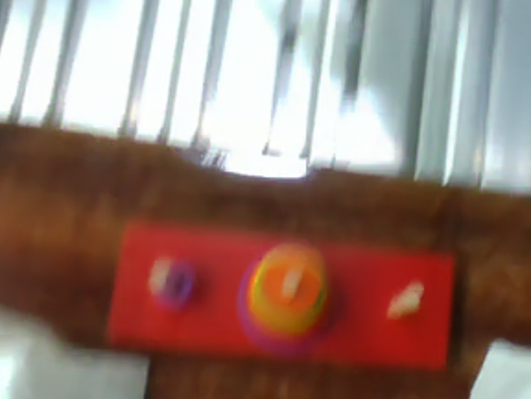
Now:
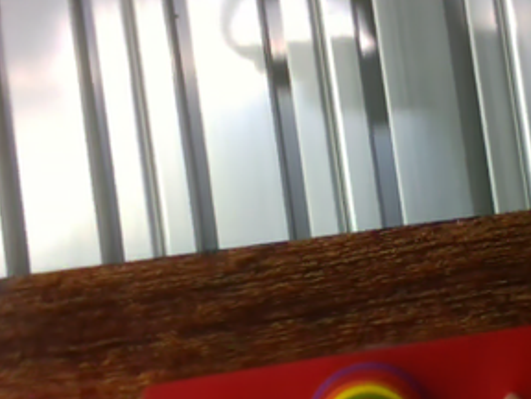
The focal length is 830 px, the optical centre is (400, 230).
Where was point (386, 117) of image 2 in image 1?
[356, 86]
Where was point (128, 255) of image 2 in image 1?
[138, 136]
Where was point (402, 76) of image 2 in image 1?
[374, 66]
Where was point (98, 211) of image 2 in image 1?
[127, 96]
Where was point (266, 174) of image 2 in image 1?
[258, 105]
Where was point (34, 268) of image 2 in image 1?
[63, 126]
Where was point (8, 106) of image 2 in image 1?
[82, 4]
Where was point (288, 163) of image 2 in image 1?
[277, 102]
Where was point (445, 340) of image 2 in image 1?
[358, 251]
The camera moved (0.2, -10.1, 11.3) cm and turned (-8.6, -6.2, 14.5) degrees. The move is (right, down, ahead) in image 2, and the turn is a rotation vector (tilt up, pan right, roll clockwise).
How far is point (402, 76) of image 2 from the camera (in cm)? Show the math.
Match in image 1: (374, 66)
Lens distortion: small
Without the rotation = (374, 66) rotated by (8.6, 6.2, -14.5) degrees = (406, -66)
Disparity in y = -66 - 76 = -142 px
Pixels from centre = -66 - 230 = -296 px
Depth = (focal length * move down - pixels from centre * move ahead) / disparity = (830 * (-10.1) - (-296) * 11.3) / (-142) = (-8383 - (-3344.8)) / (-142) = -5038.2 / (-142) = 35.5 cm
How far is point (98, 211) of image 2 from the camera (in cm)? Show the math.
Match in image 1: (127, 96)
Lens distortion: small
Without the rotation = (127, 96) rotated by (8.6, 6.2, -14.5) degrees = (176, 34)
Disparity in y = 34 - 211 = -177 px
Pixels from centre = 34 - 230 = -196 px
Depth = (focal length * move down - pixels from centre * move ahead) / disparity = (830 * (-10.1) - (-196) * 11.3) / (-177) = (-8383 - (-2214.8)) / (-177) = -6168.2 / (-177) = 34.8 cm
